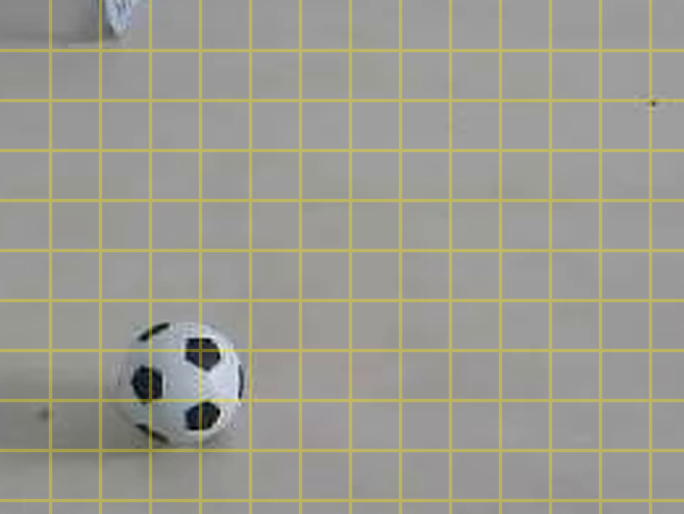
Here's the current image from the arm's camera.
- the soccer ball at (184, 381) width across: 3.7 cm
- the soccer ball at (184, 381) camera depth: 35.4 cm
